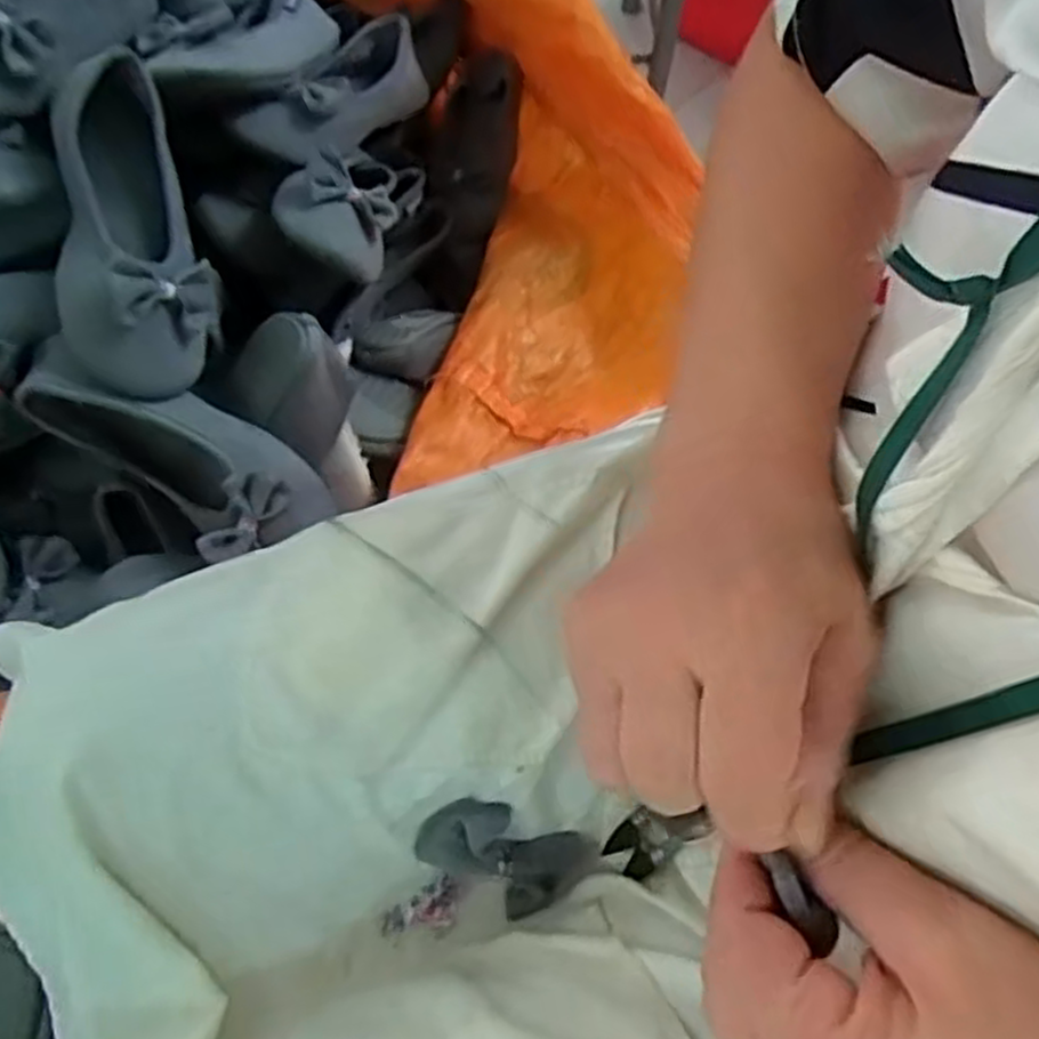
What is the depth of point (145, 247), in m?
0.57
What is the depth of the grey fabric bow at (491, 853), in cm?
39.5
